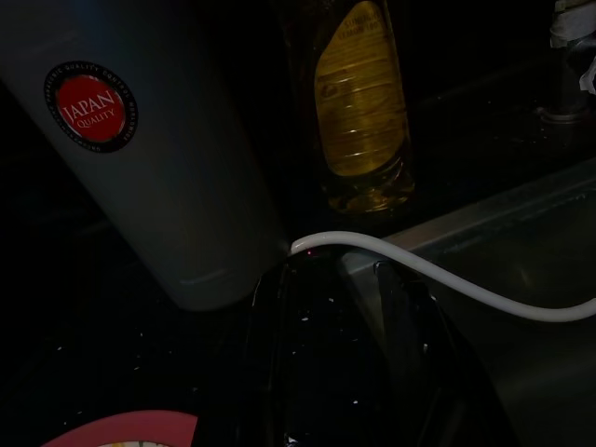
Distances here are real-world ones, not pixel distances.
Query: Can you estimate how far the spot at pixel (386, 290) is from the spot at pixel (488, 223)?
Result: Approximately 0.266 meters.
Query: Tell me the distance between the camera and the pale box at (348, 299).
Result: I don't see any pale box in this image.
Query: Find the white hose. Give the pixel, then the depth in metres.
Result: (448, 278), 0.303 meters
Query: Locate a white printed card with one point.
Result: I don't see the white printed card anywhere in the frame.
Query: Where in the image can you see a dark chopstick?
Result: There isn't a dark chopstick in this view.
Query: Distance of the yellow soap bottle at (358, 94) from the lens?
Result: 0.311 meters, roughly.
